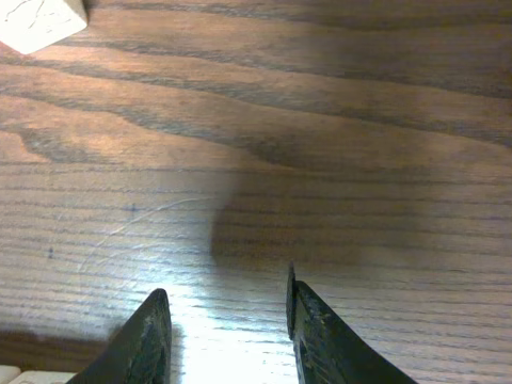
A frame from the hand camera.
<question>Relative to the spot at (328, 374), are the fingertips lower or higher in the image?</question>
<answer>Higher.</answer>
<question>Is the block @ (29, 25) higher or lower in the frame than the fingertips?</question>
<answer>Higher.</answer>
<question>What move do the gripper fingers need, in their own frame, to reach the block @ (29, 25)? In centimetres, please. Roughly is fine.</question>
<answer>7 centimeters left, 7 centimeters up, 6 centimeters forward.</answer>
